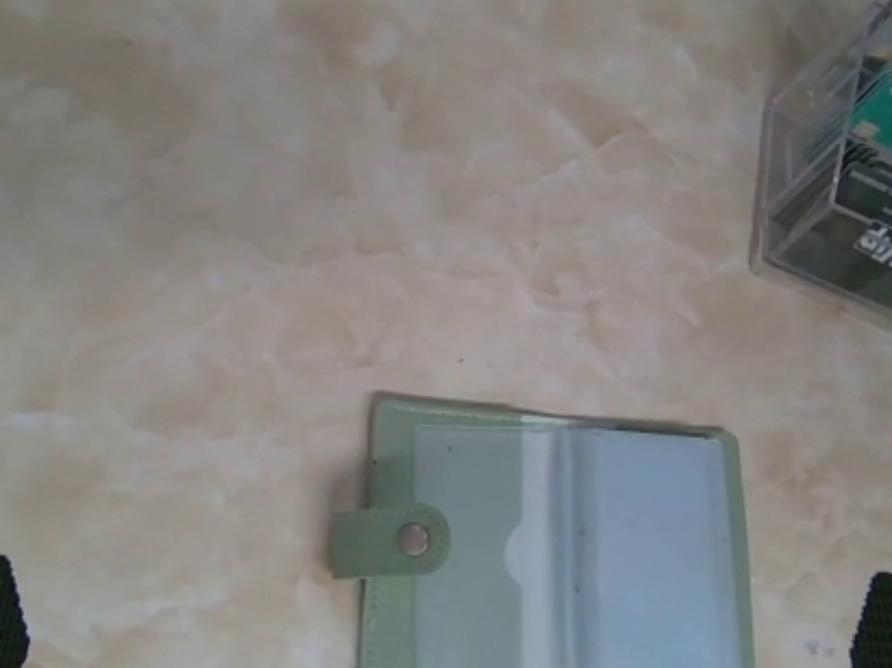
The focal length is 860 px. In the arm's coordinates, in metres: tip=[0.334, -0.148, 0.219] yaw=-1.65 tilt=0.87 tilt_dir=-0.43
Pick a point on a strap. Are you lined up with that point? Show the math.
Strap: at (392, 540)
Going straight down, the gripper lands at: (198, 605)
Gap right in the image ≈ 0.056 m
Gap up in the image ≈ 0.020 m
Image right, in the arm's axes = (cos(yaw), sin(yaw)) = (cos(-1.65), sin(-1.65)) = (-0.079, -0.997)
Image up, in the arm's axes = (-sin(yaw), cos(yaw)) = (0.997, -0.079)
Move = gap right · image right + gap up · image up = 0.056 · (-0.079, -0.997) + 0.020 · (0.997, -0.079) = (0.016, -0.057) m
Target = tip + move = (0.334, -0.148) + (0.016, -0.057) = (0.350, -0.205) m
Length of the move = √(0.016² + (-0.057)²) = 0.059 m
Lined up (within 0.02 m)? 0.059 ≥ 0.02, so no
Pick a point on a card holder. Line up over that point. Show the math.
Card holder: at (551, 562)
Going straight down, the gripper lands at: (198, 605)
Gap right in the image ≈ 0.124 m
Gap up in the image ≈ 0.016 m
Image right, in the arm's axes = (cos(yaw), sin(yaw)) = (cos(-1.65), sin(-1.65)) = (-0.079, -0.997)
Image up, in the arm's axes = (-sin(yaw), cos(yaw)) = (0.997, -0.079)
Move = gap right · image right + gap up · image up = 0.124 · (-0.079, -0.997) + 0.016 · (0.997, -0.079) = (0.006, -0.125) m
Target = tip + move = (0.334, -0.148) + (0.006, -0.125) = (0.340, -0.273) m
Length of the move = √(0.006² + (-0.125)²) = 0.125 m
Already lined up (within 0.02 m)? 0.125 ≥ 0.02, so no
